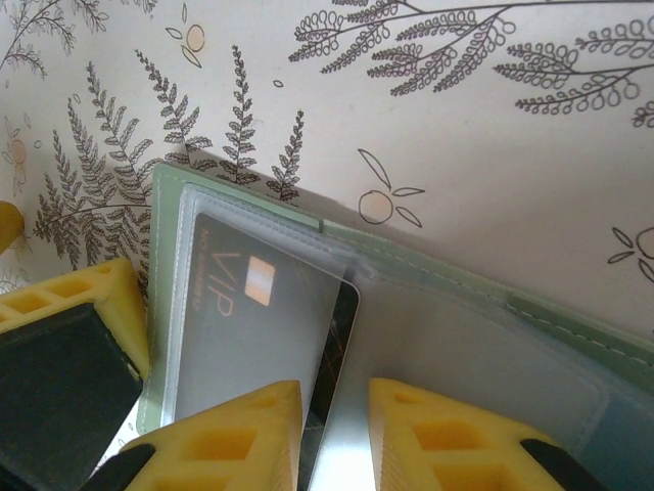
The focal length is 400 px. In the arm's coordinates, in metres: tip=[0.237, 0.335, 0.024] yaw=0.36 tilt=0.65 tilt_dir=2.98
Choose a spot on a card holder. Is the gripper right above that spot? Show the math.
Card holder: pixel (448, 337)
Going straight down, the gripper lands at: (350, 384)
Offset right in the picture ≈ 0.023 m
Offset up in the picture ≈ 0.017 m
Picture right, in the arm's axes = (cos(yaw), sin(yaw)) = (cos(0.36), sin(0.36)) = (0.936, 0.352)
Picture up, in the arm's axes = (-sin(yaw), cos(yaw)) = (-0.352, 0.936)
Move = offset right * picture right + offset up * picture up = 0.023 * (0.936, 0.352) + 0.017 * (-0.352, 0.936) = (0.016, 0.024) m
Goal = tip + move = (0.237, 0.335) + (0.016, 0.024) = (0.253, 0.359) m
Length of the move = sqrt(0.016^2 + 0.024^2) = 0.029 m
Lined up (within 0.02 m)? 0.029 >= 0.02, so no
